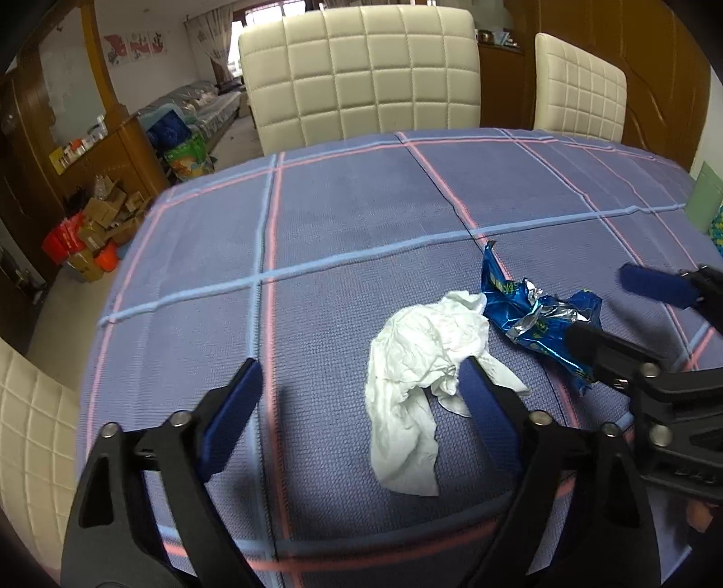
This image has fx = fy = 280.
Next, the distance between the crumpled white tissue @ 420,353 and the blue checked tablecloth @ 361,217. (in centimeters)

12.5 cm.

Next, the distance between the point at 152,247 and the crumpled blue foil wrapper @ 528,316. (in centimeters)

31.0 cm.

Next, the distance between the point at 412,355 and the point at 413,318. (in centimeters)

1.9 cm.

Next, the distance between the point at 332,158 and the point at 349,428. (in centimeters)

25.6 cm.

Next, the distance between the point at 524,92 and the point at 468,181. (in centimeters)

53.5 cm.

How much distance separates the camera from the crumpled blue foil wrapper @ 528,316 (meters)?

0.112 m.

